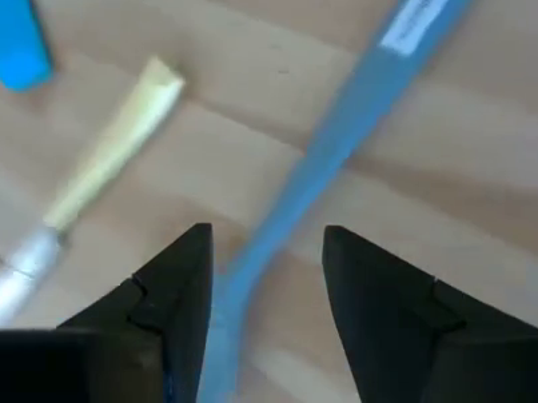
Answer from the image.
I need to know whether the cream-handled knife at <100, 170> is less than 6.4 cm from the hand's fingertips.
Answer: no
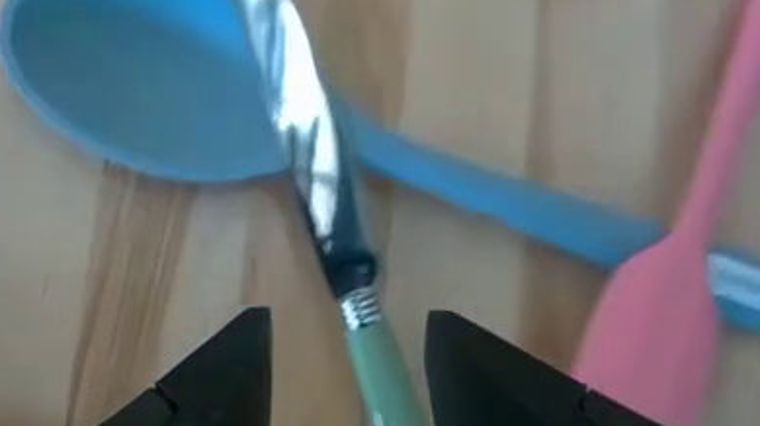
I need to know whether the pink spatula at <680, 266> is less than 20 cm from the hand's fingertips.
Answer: yes
